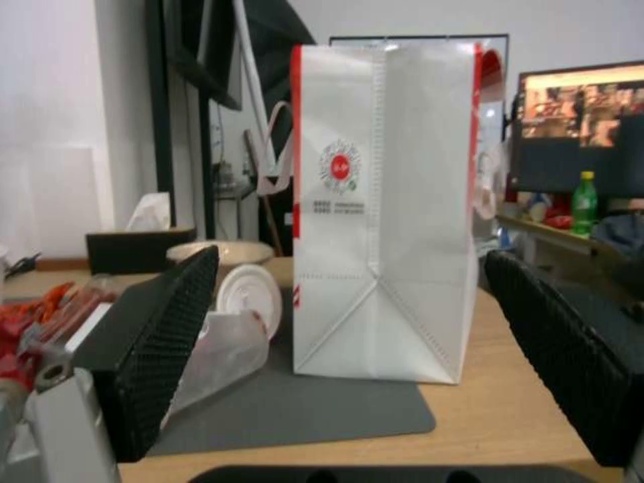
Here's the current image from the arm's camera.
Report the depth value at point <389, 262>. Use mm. ~356mm
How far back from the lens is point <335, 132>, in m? ~0.34m
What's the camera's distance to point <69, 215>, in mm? ~791mm
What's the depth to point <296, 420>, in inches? ~12in
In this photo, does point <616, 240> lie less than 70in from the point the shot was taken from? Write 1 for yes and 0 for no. 1
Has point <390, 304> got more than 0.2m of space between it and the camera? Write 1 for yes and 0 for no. 1
